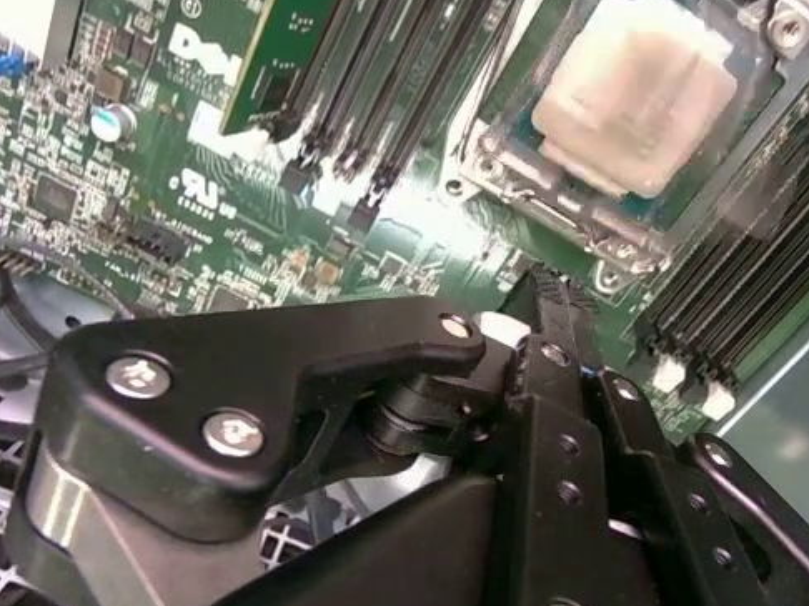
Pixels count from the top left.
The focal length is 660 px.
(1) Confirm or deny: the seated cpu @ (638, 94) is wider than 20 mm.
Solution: yes
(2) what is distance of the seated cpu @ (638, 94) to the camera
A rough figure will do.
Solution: about 171 mm
